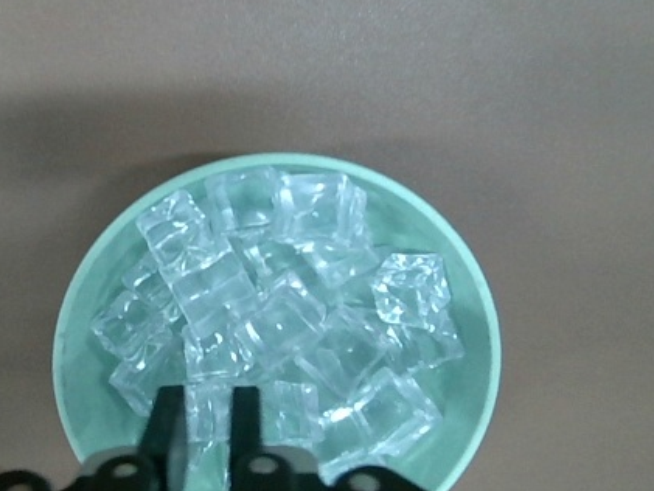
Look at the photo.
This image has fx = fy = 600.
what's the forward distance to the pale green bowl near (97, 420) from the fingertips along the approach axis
roughly 2.3 centimeters
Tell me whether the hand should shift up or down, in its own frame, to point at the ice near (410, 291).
up
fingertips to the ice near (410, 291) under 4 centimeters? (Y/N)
N
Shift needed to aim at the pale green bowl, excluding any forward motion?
left by 3.6 centimeters, then down by 1.2 centimeters
